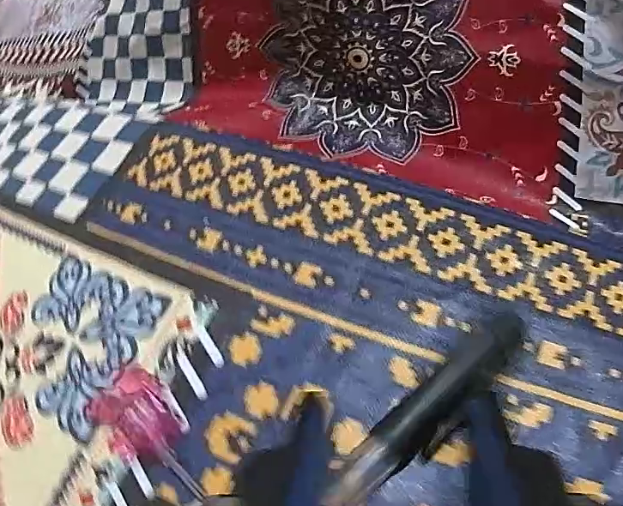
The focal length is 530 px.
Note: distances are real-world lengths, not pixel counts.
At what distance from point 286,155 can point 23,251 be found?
105 mm

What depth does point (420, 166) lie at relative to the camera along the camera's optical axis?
0.23m

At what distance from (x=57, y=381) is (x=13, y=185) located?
105 millimetres

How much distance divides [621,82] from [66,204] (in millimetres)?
221

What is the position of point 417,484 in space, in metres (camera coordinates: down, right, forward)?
(0.053, 0.023, 0.112)

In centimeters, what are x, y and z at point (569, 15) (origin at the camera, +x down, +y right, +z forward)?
(-10.0, 10.2, 18.3)

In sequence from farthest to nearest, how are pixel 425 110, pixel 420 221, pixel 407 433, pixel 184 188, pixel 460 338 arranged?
1. pixel 425 110
2. pixel 184 188
3. pixel 420 221
4. pixel 460 338
5. pixel 407 433

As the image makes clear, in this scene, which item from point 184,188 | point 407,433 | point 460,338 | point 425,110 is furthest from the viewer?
point 425,110

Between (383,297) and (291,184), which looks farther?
(291,184)

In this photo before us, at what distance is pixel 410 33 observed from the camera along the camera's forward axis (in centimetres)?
22.5

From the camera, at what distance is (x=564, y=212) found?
19.9cm

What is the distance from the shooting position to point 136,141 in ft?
0.66

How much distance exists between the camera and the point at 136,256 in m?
0.17

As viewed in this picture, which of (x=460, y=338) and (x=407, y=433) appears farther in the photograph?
(x=460, y=338)

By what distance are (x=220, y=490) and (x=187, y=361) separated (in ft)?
0.12

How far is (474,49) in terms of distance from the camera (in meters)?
0.21

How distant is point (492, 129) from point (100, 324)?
0.17 meters

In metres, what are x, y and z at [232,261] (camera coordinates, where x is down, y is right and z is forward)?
(0.002, -0.024, 0.159)

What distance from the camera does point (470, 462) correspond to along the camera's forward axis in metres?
0.11

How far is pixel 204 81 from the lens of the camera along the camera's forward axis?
0.29 meters

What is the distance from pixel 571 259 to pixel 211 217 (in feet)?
0.37

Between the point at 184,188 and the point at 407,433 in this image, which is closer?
the point at 407,433

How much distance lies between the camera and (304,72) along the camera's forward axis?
0.26 meters
